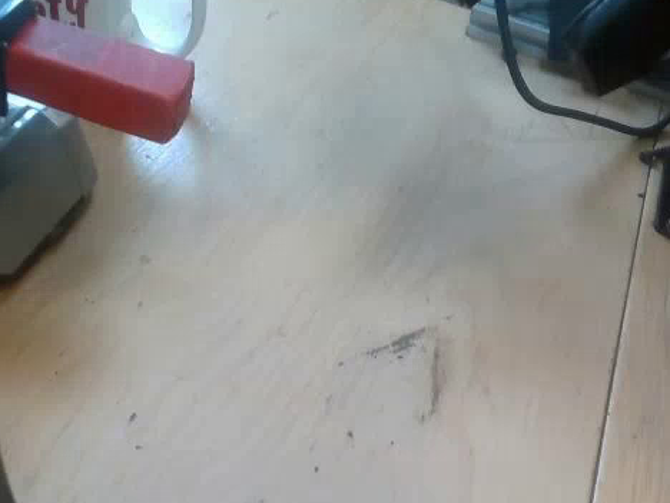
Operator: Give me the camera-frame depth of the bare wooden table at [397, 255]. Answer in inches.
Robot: About 16.6 in.
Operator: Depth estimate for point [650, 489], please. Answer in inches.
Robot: About 13.8 in.
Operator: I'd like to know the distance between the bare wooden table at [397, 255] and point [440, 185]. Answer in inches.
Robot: About 2.5 in.
